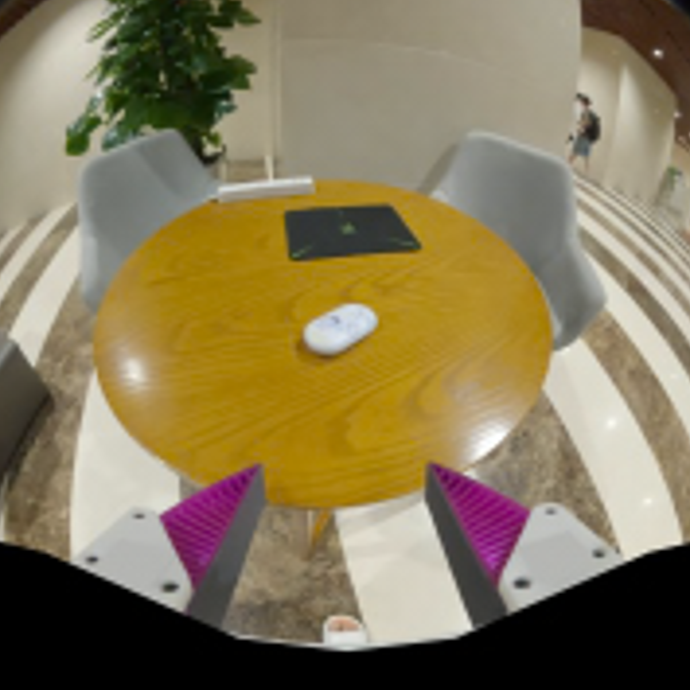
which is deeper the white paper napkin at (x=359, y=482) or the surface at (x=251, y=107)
no white paper napkin in view
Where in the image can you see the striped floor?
(x=633, y=395)
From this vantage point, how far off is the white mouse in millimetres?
434
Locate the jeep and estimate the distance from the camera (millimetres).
no jeep in view
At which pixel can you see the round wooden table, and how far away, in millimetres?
(x=302, y=395), 392 mm
